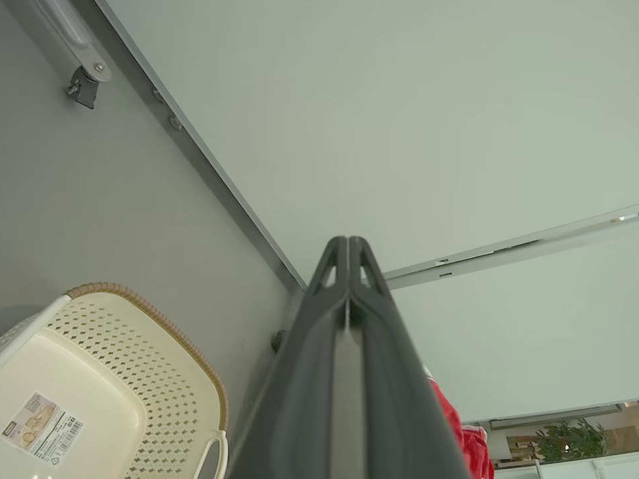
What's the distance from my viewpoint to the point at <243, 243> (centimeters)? 90.0
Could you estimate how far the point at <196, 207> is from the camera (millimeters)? 775
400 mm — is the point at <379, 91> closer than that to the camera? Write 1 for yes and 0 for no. 0
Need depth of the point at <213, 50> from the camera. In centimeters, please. 60.9
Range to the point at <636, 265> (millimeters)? 801
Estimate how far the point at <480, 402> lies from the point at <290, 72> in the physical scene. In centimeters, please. 142.4
